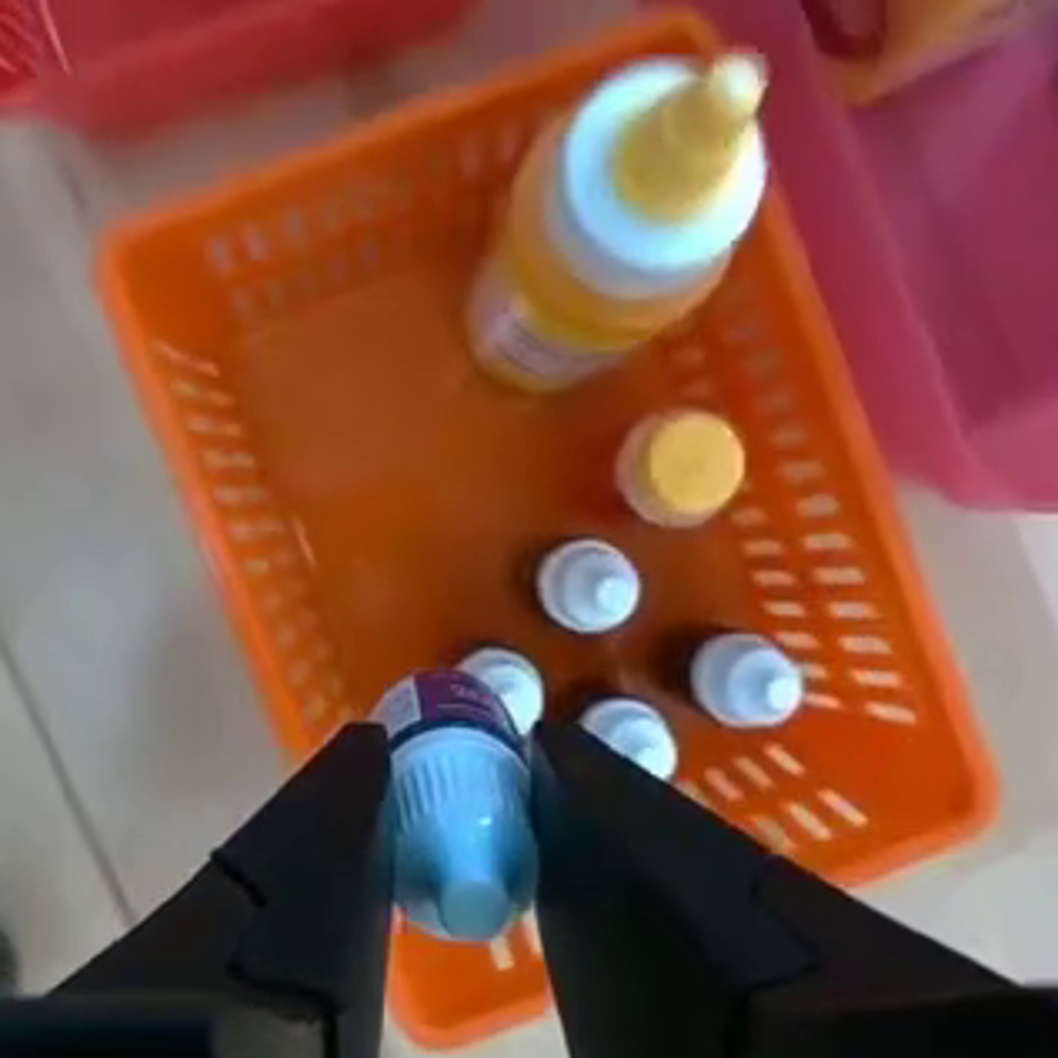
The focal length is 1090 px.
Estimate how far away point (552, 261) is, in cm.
15.5
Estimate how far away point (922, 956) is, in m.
0.063
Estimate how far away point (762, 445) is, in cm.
21.0
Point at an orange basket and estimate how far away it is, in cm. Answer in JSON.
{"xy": [388, 482], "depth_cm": 23.8}
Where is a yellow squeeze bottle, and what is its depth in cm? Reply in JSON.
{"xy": [639, 185], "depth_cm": 13.7}
